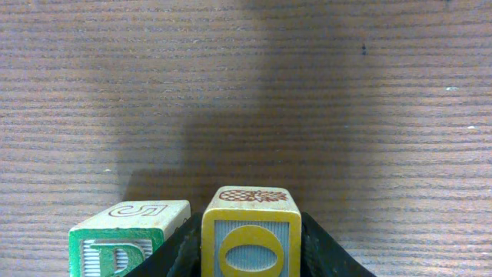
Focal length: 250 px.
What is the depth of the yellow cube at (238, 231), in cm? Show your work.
True size ≈ 2.9 cm
Edge pixels: (202, 231), (300, 231)
Size in the image = 300 - 202 = 98 px
Depth = focal length · true size / size in the image = 250 · 2.9 / 98 = 7.4 cm
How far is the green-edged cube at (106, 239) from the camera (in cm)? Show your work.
True size ≈ 3.0 cm
Edge pixels: (69, 240), (166, 238)
Size in the image = √((166 - 69)² + (240 - 238)²) = 97 px
Depth = focal length · true size / size in the image = 250 · 3.0 / 97 = 7.7 cm
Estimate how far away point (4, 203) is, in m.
0.11
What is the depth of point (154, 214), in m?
0.09
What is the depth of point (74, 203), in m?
0.11
